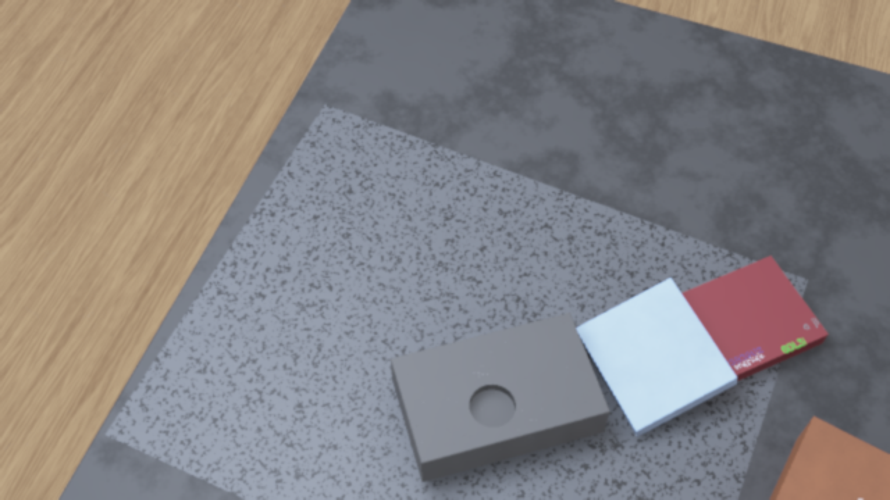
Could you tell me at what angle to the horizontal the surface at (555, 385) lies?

0°.

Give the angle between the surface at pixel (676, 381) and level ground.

14°.

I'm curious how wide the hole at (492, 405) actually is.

31 millimetres.

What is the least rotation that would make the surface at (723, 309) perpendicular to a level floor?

90°.

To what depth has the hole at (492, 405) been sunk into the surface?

8 millimetres.

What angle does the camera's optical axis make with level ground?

58°.

